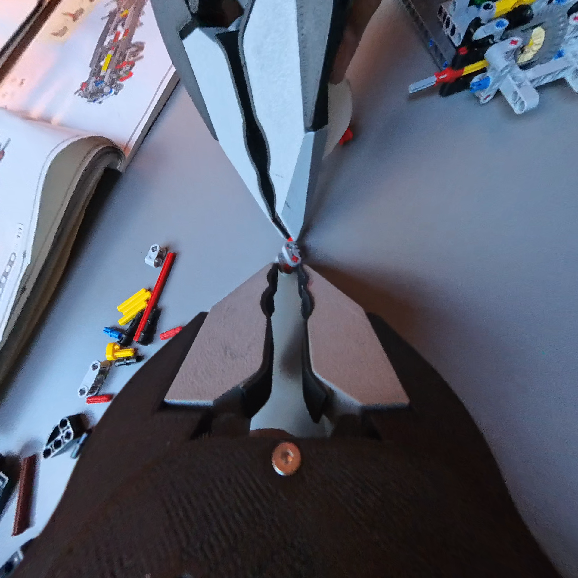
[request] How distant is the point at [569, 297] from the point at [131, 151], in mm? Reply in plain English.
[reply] Roughly 309 millimeters in a straight line.
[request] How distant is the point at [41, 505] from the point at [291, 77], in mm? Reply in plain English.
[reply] Roughly 265 millimeters in a straight line.
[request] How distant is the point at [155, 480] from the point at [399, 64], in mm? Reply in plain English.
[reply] Roughly 263 millimeters in a straight line.
